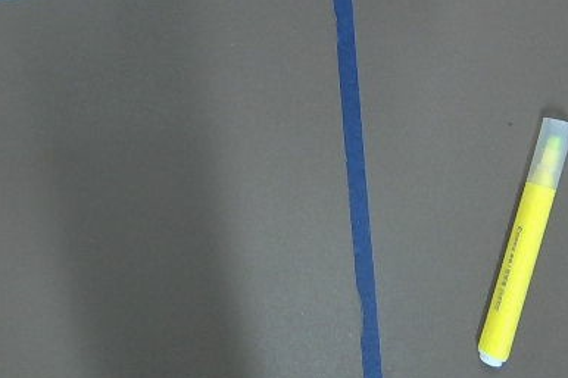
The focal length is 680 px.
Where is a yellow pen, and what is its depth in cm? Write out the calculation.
Position in the image: (555, 136)
Opposite edges: (489, 365), (560, 119)
Size in pixels = √((560 − 489)² + (365 − 119)²) = 256 px
Physical size ≈ 13.4 cm
Distance = focal length × physical size ÷ size in pixels = 680 × 13.4 ÷ 256 = 35.6 cm
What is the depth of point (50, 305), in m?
0.38
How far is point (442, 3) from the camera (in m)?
0.36
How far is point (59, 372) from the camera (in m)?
0.38
